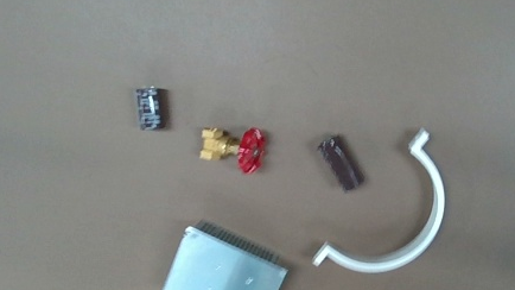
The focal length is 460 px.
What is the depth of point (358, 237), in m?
0.566
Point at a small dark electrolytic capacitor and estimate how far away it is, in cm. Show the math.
Location: (150, 109)
Edges: (150, 87), (150, 130)
Span in the image = 130 - 87 = 43 px
Physical span ≈ 4.8 cm
Distance = focal length × physical span / span in the image = 460 × 4.8 / 43 = 51.3 cm
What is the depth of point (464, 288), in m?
0.568
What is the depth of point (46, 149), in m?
0.577
